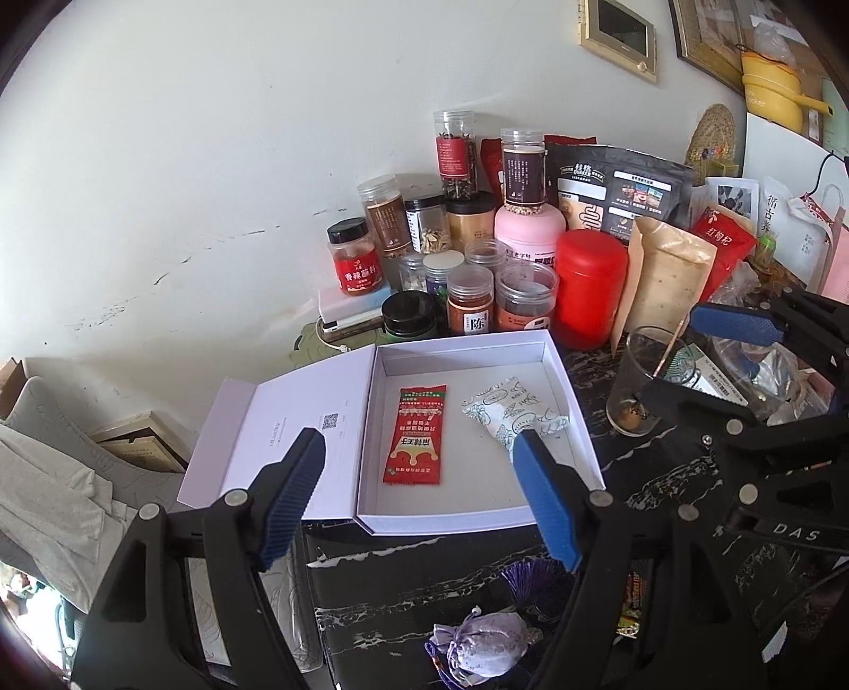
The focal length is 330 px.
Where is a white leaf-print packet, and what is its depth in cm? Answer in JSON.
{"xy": [510, 417], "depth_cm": 32.2}
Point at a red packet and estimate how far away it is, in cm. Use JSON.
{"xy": [417, 436], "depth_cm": 36.6}
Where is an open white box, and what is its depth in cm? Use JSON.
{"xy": [576, 420], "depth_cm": 31.1}
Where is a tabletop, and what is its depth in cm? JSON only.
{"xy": [425, 584], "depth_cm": 24.8}
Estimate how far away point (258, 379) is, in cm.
61.8
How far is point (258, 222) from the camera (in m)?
0.443
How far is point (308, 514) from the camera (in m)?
0.270
